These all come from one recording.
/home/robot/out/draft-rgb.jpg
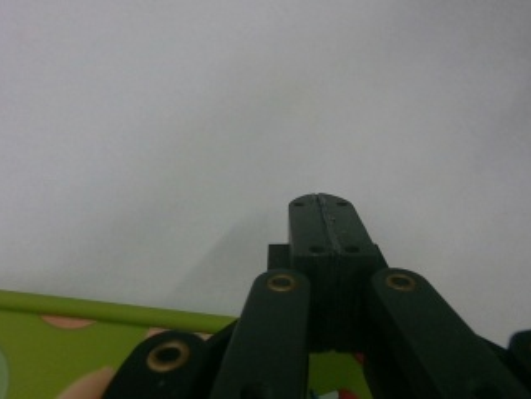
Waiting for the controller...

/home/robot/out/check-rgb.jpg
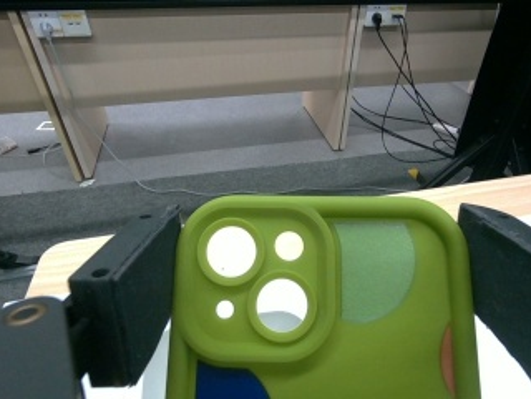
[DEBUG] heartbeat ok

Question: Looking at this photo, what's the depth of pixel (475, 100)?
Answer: Pixel (475, 100) sits about 123.8 centimeters away.

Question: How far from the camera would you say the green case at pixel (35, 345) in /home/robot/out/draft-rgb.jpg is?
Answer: The depth is 11.4 centimeters.

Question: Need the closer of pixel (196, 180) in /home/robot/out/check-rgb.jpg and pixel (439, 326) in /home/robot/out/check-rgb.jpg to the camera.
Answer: It looks like pixel (439, 326) in /home/robot/out/check-rgb.jpg is nearer.

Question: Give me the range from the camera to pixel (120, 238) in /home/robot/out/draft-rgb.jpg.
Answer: Maybe 13.8 centimeters.

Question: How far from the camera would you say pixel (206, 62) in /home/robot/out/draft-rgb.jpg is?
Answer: Roughly 17.8 centimeters from the viewpoint.

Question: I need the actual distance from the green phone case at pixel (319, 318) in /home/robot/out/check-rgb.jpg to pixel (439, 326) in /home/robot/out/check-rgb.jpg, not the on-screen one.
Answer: Roughly 2.7 centimeters.

